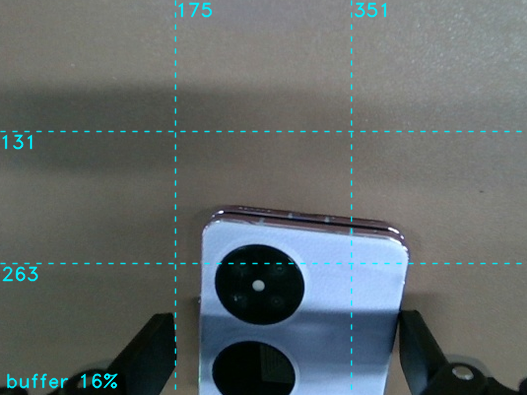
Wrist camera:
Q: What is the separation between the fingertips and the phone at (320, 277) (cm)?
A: Roughly 4.2 cm
